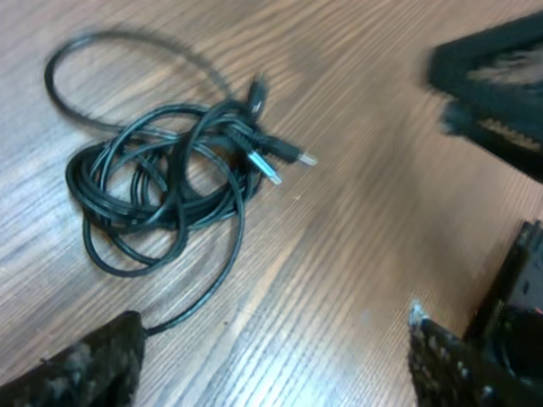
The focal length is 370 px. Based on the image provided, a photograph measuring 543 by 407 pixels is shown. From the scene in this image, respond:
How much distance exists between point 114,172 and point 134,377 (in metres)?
0.177

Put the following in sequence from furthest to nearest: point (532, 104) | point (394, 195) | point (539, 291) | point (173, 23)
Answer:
point (539, 291) → point (394, 195) → point (173, 23) → point (532, 104)

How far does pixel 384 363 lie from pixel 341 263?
0.097 metres

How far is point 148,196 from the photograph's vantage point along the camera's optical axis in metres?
0.252

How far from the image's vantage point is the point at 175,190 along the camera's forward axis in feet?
0.771

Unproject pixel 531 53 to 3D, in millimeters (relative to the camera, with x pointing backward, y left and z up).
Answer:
(-133, -97, 56)

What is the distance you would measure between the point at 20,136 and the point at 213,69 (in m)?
0.138

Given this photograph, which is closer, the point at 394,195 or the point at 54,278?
the point at 54,278

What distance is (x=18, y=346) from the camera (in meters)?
0.211

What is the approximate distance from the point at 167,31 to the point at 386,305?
0.949 feet

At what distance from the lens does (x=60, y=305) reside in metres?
0.222

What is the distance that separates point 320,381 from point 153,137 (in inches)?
8.84

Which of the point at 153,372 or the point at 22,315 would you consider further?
the point at 153,372

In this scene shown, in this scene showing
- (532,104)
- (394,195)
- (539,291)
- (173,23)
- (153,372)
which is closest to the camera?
(532,104)

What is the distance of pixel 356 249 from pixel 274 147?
4.98 inches

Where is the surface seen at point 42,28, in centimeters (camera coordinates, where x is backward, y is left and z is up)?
(-24.0, 14.8, 11.3)

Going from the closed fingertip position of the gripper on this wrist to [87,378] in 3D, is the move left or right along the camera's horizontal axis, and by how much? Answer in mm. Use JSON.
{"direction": "left", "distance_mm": 38}

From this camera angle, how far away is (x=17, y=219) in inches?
8.63

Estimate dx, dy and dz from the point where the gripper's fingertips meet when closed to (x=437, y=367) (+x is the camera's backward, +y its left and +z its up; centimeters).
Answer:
(1.2, -3.6, -0.4)

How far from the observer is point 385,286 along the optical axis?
32.9 cm

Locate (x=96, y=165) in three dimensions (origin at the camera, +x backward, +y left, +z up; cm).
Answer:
(-22.0, 10.3, 2.2)

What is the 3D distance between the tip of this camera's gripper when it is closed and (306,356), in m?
0.211

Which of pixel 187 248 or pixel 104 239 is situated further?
pixel 187 248

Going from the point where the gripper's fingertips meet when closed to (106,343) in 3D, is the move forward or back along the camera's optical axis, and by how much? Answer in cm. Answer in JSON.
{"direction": "back", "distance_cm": 1.7}

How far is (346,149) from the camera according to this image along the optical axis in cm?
33.2

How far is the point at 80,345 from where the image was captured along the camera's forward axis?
0.242ft

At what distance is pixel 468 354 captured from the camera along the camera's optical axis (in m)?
0.072
